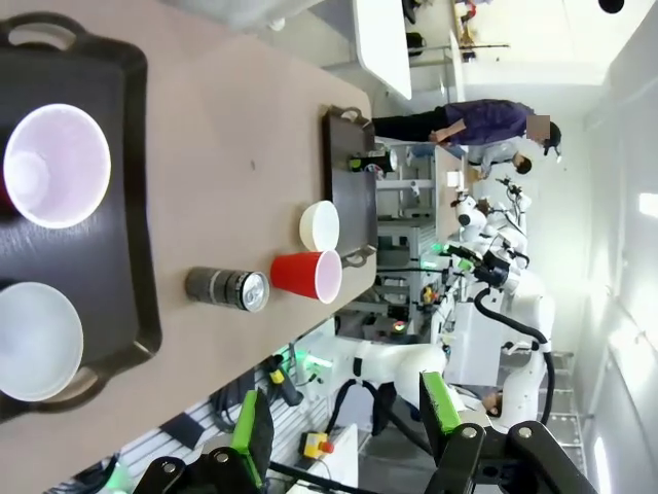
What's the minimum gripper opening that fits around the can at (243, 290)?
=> 0.051 metres
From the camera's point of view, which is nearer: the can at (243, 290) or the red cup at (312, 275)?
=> the can
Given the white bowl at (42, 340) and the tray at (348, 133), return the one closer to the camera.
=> the white bowl
